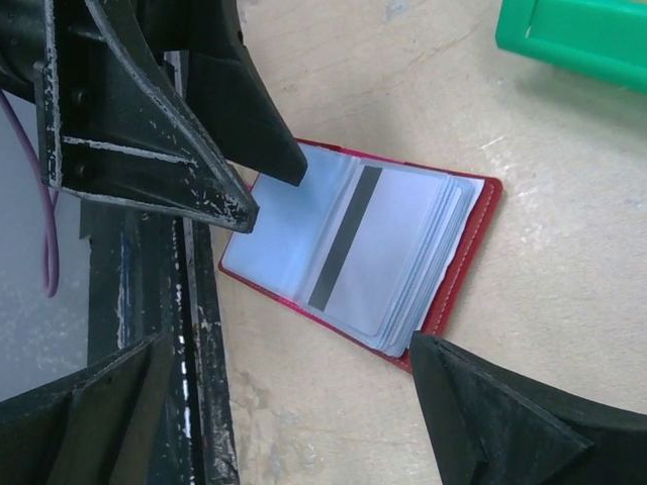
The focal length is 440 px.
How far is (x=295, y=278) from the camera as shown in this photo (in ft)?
0.856

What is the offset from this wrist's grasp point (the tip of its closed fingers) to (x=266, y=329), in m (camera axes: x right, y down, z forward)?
(-0.025, 0.027, 0.128)

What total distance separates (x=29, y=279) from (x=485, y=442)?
491mm

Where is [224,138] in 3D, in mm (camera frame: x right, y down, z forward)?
(-55, -57, 240)

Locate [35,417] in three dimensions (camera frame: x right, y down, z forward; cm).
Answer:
(-4.9, 3.0, 7.0)

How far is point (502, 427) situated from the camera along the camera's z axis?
86 mm

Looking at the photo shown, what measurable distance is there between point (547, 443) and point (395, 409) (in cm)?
15.8

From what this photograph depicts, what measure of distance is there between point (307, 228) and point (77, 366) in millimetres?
247

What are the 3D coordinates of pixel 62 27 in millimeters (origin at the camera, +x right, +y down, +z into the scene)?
(-89, -73, 144)

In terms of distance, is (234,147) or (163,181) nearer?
(163,181)

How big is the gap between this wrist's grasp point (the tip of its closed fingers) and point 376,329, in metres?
0.081

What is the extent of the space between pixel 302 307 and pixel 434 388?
0.432ft

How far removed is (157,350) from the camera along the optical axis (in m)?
0.129

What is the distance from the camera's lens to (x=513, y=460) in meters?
0.083

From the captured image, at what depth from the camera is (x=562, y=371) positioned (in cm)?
19.0

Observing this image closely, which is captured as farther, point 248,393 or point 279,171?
point 248,393

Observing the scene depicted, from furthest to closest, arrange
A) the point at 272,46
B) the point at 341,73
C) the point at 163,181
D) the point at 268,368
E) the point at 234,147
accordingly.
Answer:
the point at 272,46
the point at 341,73
the point at 268,368
the point at 234,147
the point at 163,181

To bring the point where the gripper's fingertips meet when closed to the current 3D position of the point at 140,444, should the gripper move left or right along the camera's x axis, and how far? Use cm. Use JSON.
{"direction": "left", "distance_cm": 3.8}

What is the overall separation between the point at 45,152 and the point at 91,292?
0.247 m

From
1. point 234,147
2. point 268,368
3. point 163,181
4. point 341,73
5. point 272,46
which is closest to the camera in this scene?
point 163,181

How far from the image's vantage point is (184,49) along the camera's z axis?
0.224m

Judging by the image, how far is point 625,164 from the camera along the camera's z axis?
199 mm

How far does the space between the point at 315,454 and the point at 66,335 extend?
26.9cm

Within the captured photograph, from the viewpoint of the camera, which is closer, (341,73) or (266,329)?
(266,329)

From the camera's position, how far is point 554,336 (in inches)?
7.65

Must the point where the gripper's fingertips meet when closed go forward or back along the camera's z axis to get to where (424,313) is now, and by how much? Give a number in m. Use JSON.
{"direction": "forward", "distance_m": 0.068}

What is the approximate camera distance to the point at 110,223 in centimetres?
38.9
